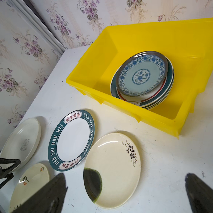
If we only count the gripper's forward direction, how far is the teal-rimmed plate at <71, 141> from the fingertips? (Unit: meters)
0.254 m.
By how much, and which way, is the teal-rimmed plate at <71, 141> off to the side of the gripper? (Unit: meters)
Left by 0.170 m.
